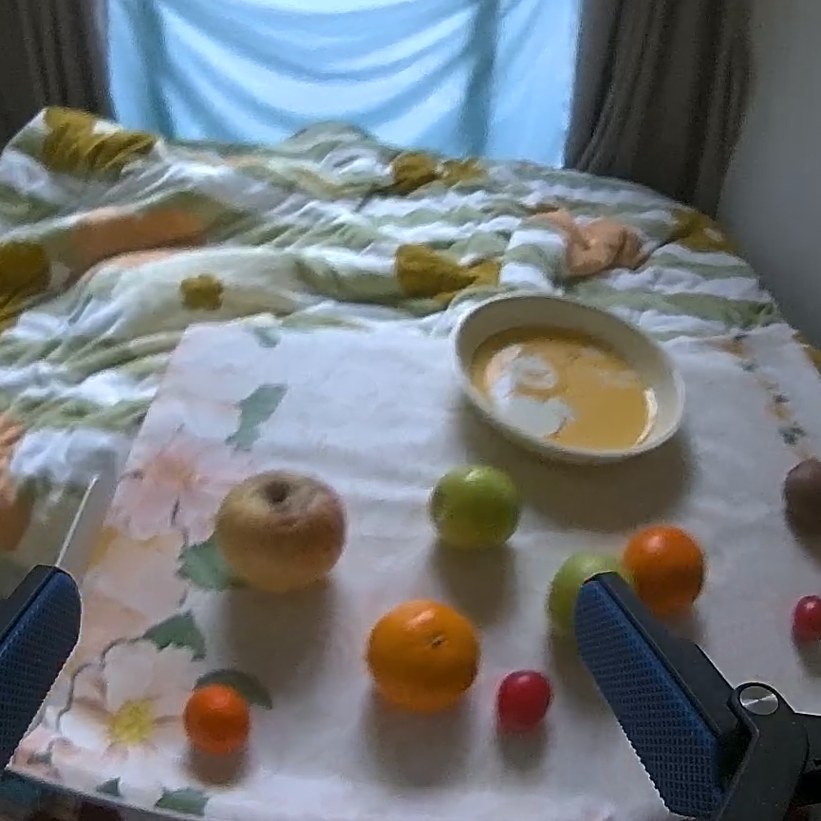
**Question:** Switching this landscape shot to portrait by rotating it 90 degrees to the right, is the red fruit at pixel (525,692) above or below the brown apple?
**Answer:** below

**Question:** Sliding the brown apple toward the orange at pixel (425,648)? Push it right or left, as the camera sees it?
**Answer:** right

